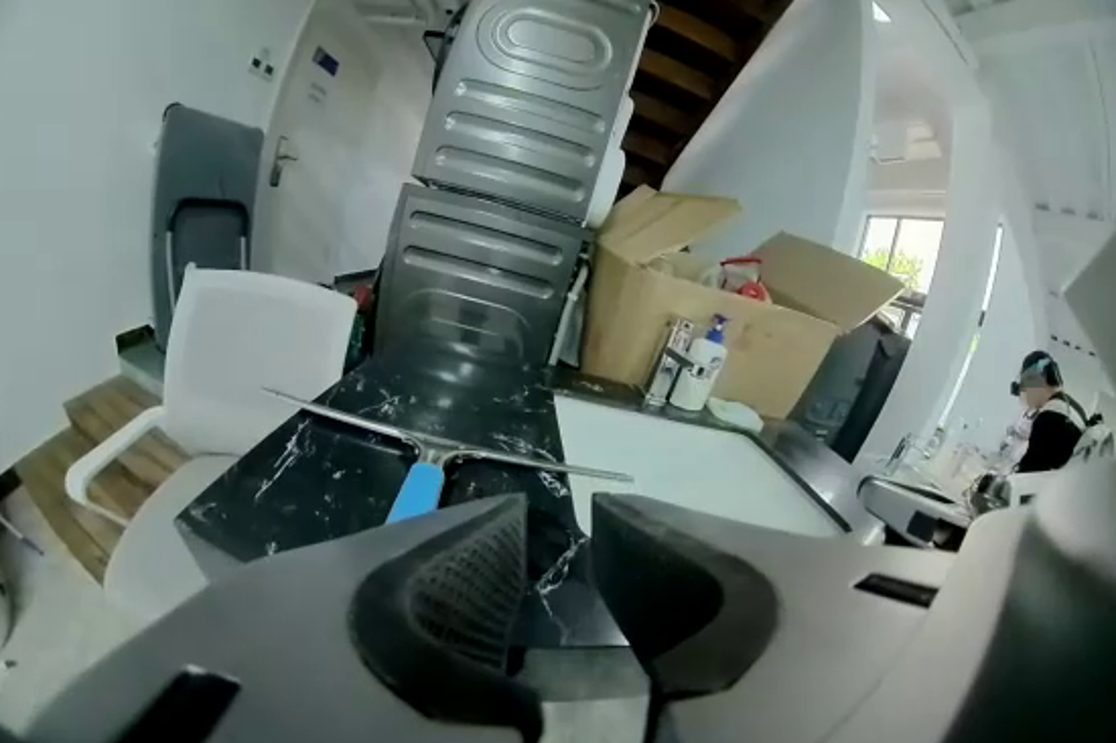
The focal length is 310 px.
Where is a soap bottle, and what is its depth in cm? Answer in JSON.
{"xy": [707, 352], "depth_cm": 56.8}
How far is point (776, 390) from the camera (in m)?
0.68
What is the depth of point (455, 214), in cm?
74.1
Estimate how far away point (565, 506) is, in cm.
26.6
